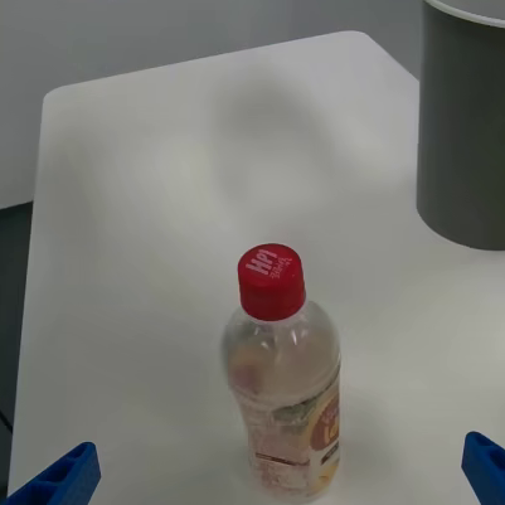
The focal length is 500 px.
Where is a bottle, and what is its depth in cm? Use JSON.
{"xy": [282, 364], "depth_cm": 24.7}
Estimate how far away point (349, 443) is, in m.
0.392
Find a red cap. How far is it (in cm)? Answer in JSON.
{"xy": [268, 281], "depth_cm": 22.0}
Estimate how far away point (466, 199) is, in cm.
48.7
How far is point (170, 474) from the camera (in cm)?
38.1
